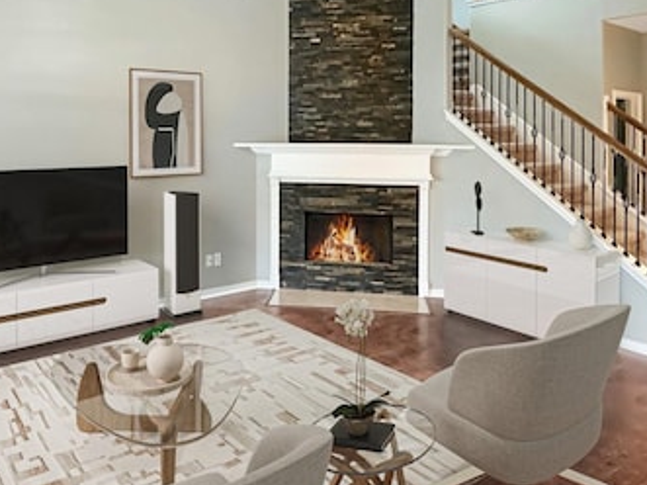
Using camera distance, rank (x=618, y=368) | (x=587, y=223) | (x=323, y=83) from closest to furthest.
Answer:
(x=618, y=368), (x=587, y=223), (x=323, y=83)

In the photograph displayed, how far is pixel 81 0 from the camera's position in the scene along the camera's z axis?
17.1 ft

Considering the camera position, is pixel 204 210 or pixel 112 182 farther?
pixel 204 210

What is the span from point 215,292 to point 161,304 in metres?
0.69

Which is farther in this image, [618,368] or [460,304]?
[460,304]

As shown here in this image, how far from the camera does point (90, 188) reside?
5.13m

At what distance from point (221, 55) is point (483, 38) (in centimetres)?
353

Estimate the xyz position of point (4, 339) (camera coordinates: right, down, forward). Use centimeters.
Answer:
(-227, 69, 450)

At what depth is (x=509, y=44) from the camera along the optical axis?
7.83 meters

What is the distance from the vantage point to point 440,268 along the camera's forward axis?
6.41 metres

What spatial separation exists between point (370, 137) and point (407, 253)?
1183mm

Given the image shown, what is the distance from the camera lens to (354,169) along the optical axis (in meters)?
6.40

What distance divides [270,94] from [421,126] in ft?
5.06

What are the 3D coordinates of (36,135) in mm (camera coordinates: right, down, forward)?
(-2258, -836, 5007)

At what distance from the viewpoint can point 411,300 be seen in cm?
632

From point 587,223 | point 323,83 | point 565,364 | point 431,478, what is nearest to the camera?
point 565,364

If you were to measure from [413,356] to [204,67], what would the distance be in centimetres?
329

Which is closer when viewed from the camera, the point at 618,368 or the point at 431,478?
the point at 431,478

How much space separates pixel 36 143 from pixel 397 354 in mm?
3217

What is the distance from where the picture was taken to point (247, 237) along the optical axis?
6.65 meters

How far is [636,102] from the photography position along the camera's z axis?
7.73 meters

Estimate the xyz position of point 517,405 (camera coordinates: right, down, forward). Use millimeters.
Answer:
(671, 573, 2358)

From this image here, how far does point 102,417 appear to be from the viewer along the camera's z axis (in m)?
2.49
